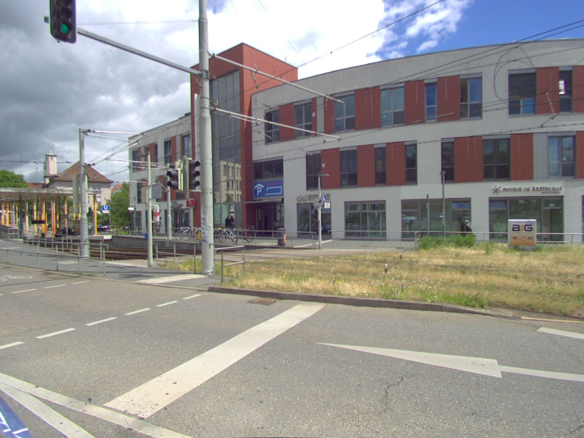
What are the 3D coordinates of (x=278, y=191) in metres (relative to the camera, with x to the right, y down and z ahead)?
(-1.12, -2.23, 30.01)

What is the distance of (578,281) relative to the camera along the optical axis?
8816mm

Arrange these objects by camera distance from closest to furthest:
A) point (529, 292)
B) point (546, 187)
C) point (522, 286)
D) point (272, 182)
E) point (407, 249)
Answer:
point (529, 292), point (522, 286), point (407, 249), point (546, 187), point (272, 182)

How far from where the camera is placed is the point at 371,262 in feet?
43.1

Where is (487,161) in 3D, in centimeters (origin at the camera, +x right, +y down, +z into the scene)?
(1264, -359, 2402)

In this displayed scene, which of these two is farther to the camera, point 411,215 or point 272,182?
point 272,182

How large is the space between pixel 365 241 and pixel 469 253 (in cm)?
1022

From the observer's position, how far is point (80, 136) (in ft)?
55.1

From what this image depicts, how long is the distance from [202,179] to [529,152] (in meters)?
22.0

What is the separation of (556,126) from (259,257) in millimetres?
20394

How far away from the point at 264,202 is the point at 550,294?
2301cm

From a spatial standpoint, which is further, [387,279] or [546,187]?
[546,187]

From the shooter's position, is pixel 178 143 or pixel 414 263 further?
pixel 178 143

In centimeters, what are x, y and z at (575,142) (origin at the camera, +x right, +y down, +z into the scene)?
(1761, -466, 2326)

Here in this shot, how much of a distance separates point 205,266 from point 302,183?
741 inches

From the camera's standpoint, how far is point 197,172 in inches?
392

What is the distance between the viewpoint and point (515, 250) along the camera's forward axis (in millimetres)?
15997

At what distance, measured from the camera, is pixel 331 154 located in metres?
27.4

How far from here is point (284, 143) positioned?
2956 cm

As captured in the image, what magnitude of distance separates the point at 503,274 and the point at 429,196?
50.8 feet

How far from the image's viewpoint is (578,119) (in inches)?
910

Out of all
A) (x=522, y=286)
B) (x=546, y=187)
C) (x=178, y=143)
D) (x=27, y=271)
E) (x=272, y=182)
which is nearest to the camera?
(x=522, y=286)

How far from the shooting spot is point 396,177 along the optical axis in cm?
2542
